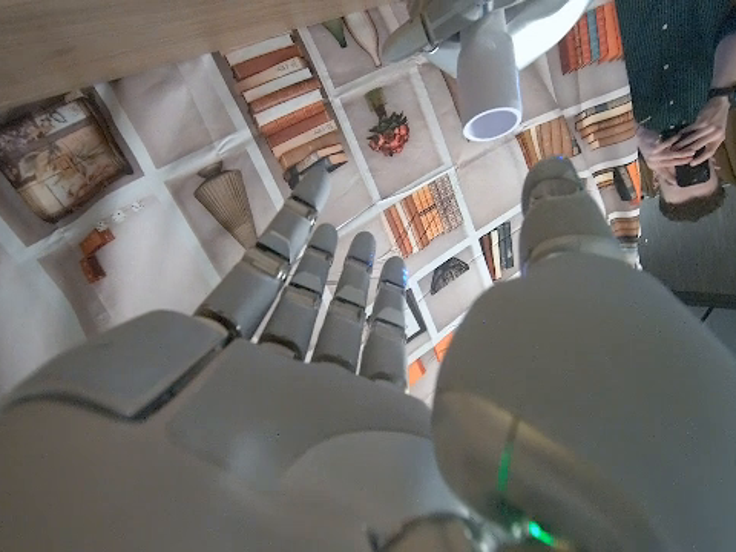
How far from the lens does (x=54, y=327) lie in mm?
450

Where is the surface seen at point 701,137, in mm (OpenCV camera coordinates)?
(952, -365, 1013)

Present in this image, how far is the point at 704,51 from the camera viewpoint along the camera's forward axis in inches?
39.90

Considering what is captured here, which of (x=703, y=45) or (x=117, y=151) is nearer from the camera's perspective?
(x=117, y=151)

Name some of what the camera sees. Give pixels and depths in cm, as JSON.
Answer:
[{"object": "person", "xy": [699, 92], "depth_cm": 103.4}]

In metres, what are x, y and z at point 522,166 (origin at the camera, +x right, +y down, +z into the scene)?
(0.360, -0.236, 0.818)

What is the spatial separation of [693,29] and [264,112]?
1.233m

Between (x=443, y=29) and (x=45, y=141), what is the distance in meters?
0.522

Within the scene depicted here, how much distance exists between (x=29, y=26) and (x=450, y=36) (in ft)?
1.295

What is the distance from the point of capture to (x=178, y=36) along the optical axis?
444mm

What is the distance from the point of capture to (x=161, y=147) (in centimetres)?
49.3

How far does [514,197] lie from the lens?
0.811 metres

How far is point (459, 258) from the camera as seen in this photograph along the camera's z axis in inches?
29.69

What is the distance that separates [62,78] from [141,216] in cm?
16.6

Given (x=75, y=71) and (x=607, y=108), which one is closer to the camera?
(x=75, y=71)

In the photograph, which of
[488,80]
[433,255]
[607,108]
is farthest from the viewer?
[607,108]

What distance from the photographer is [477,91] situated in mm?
192

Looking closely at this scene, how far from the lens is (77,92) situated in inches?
17.67
